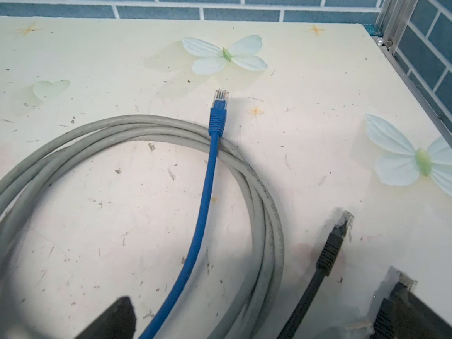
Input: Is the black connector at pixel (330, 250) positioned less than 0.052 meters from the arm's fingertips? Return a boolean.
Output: False
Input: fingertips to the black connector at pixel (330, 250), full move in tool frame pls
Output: Right by 0.045 meters, down by 0.034 meters, forward by 0.059 meters
